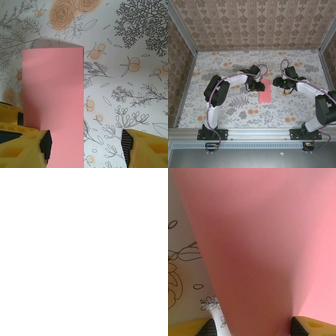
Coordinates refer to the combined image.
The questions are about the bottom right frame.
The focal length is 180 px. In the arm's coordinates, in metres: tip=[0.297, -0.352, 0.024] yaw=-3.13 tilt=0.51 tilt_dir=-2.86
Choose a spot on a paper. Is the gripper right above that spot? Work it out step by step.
Paper: at (260, 254)
Spot straight below the gripper: (250, 322)
Error right in the image ≈ 0.006 m
Error up in the image ≈ 0.038 m
Image right, in the arm's axes = (cos(yaw), sin(yaw)) = (cos(-3.13), sin(-3.13)) = (-1.000, -0.012)
Image up, in the arm's axes = (-sin(yaw), cos(yaw)) = (0.012, -1.000)
Move = error right * image right + error up * image up = 0.006 * (-1.000, -0.012) + 0.038 * (0.012, -1.000) = (-0.006, -0.038) m
Target = tip + move = (0.297, -0.352) + (-0.006, -0.038) = (0.291, -0.390) m
Length of the move = sqrt((-0.006)^2 + (-0.038)^2) = 0.038 m
Lined up (within 0.02 m)? 0.038 >= 0.02, so no
